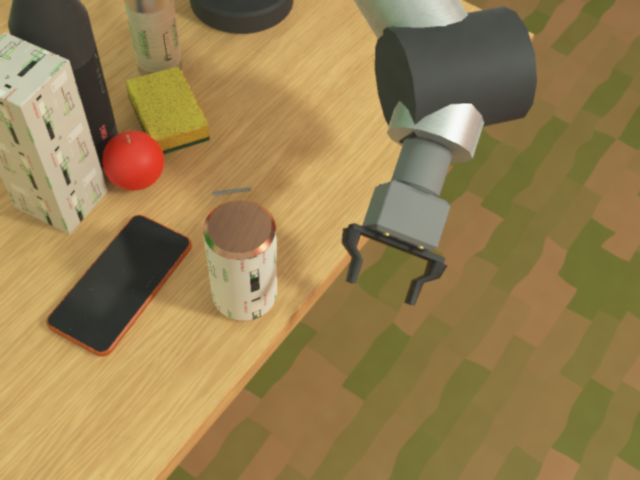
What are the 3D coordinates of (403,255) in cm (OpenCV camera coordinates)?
(18.2, 3.4, 176.0)

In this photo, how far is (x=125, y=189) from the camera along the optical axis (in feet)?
2.90

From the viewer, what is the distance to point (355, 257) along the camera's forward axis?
71.0 cm

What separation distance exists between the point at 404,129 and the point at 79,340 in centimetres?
37.2

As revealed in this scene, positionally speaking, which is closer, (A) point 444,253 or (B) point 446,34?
(B) point 446,34

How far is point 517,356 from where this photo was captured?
1.63 m

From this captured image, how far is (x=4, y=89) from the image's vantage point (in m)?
0.71

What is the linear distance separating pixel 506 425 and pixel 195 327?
92.5cm

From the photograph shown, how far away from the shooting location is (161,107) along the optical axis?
0.93 m

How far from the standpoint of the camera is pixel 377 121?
0.97m

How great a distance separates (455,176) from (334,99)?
95.0 cm

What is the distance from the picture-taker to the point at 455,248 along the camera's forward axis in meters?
1.78

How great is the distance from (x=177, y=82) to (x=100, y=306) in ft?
0.98

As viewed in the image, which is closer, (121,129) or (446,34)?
(446,34)

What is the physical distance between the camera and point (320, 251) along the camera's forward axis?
0.86m

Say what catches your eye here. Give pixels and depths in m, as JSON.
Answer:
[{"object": "sponge", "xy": [168, 109], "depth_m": 0.932}, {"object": "box", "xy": [45, 137], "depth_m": 0.751}]

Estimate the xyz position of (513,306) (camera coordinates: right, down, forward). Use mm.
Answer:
(408, 140, 1698)

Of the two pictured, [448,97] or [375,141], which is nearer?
[448,97]
